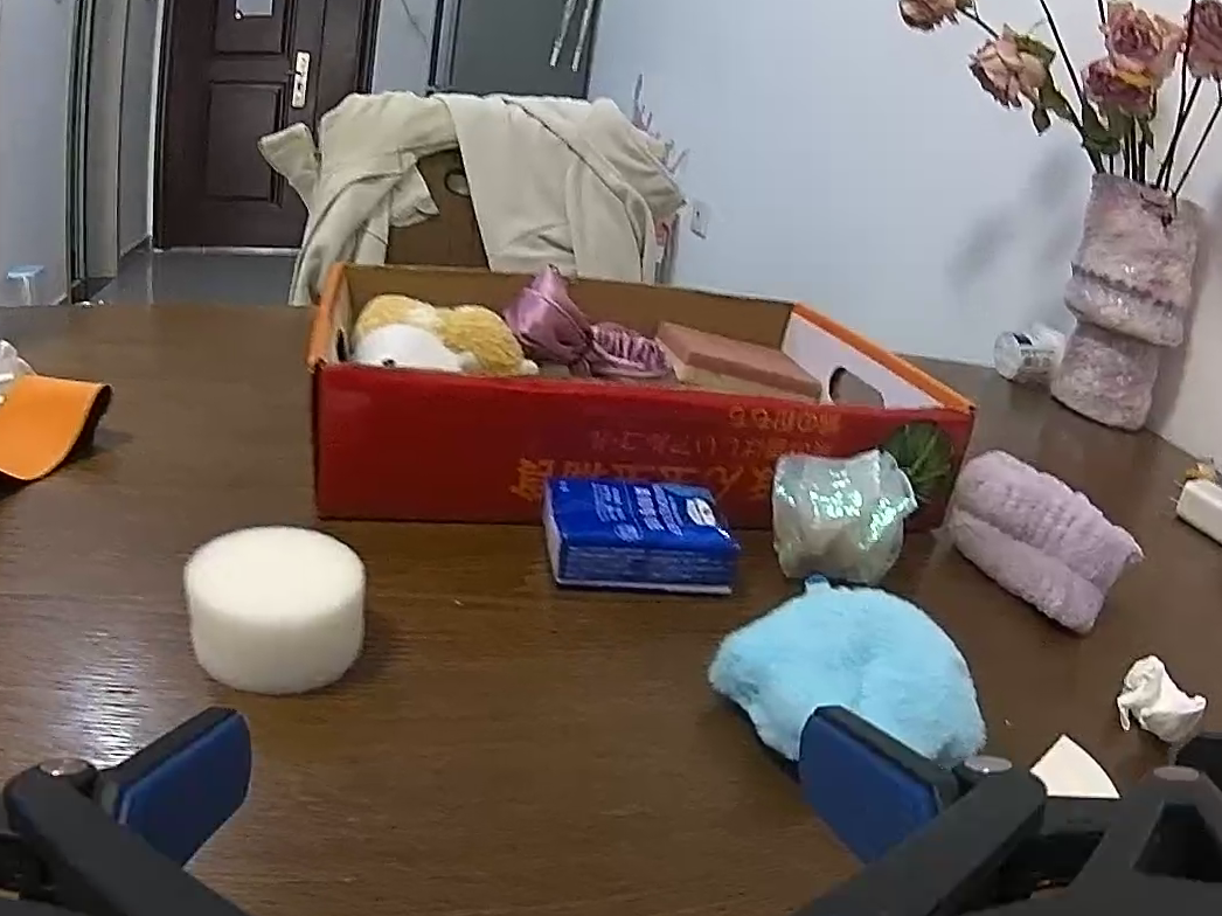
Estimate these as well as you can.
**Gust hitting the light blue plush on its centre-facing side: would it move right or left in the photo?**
Right

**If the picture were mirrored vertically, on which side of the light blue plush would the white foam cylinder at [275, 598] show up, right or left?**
Left

